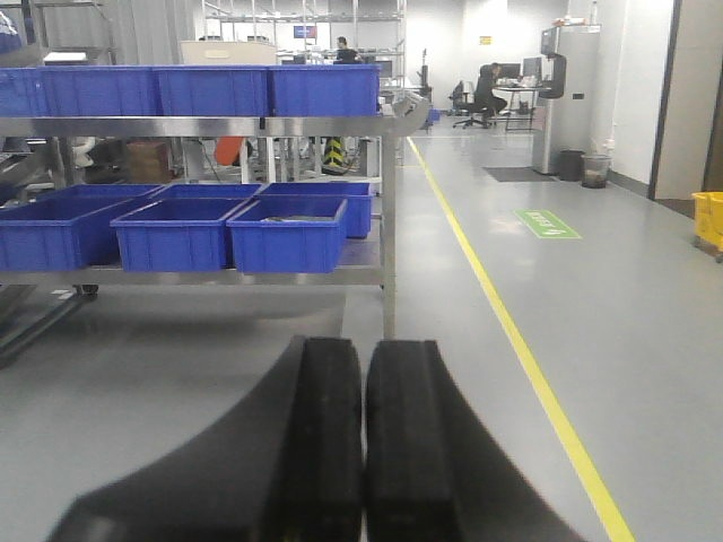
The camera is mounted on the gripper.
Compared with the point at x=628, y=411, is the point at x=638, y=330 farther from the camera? yes
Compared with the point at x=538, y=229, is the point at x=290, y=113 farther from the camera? no
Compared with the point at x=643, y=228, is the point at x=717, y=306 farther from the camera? no
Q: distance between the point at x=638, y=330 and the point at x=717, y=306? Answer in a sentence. I'd say 0.49 m.
